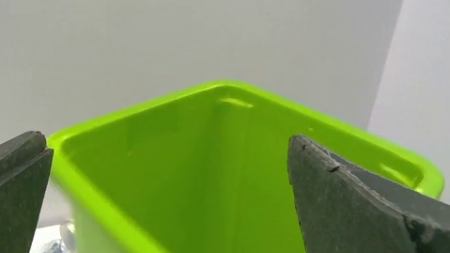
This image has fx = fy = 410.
The bin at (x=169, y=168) within 30 centimeters of the fingers' ends? Reply YES or NO. Answer: NO.
